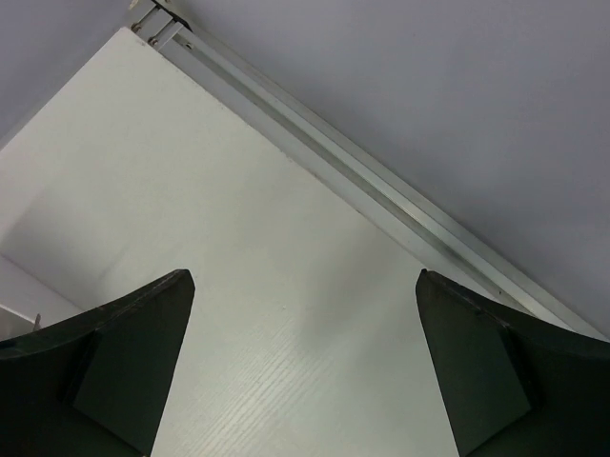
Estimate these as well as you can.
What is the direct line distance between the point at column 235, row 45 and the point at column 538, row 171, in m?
approximately 0.304m
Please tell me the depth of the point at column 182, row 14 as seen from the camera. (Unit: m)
approximately 0.413m
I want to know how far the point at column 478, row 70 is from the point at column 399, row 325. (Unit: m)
approximately 0.192m
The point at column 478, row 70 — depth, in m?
approximately 0.176m
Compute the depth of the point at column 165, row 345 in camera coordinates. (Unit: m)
approximately 0.123m
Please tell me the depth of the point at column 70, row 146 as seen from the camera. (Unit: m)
approximately 0.377m
